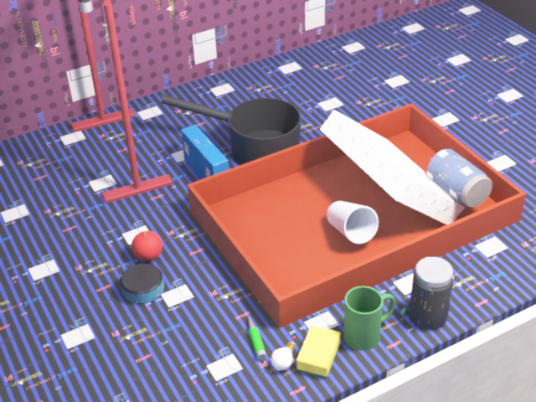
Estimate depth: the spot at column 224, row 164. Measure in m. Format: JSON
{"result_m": 1.90}

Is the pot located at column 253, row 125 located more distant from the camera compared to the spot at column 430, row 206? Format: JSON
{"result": true}

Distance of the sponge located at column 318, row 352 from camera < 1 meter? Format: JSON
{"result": false}

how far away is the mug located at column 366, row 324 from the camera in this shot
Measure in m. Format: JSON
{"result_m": 1.54}

